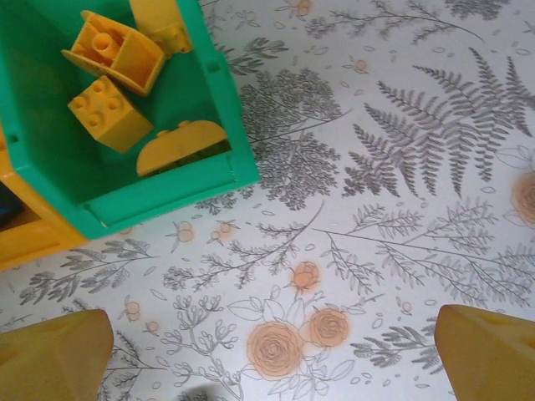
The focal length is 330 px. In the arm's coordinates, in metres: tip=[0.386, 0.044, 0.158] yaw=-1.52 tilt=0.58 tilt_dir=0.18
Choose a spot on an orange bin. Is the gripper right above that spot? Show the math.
Orange bin: pixel (39, 233)
Spot straight below the gripper: (288, 276)
Gap right in the image ~ -0.155 m
Gap up in the image ~ 0.031 m
Image right, in the arm's axes = (cos(yaw), sin(yaw)) = (cos(-1.52), sin(-1.52)) = (0.051, -0.999)
Image up, in the arm's axes = (-sin(yaw), cos(yaw)) = (0.999, 0.051)
Move = gap right * image right + gap up * image up = -0.155 * (0.051, -0.999) + 0.031 * (0.999, 0.051) = (0.023, 0.156) m
Target = tip + move = (0.386, 0.044) + (0.023, 0.156) = (0.409, 0.200) m
Distance to move = sqrt(0.023**2 + 0.156**2) = 0.158 m
Lined up (within 0.02 m)? 0.158 >= 0.02, so no
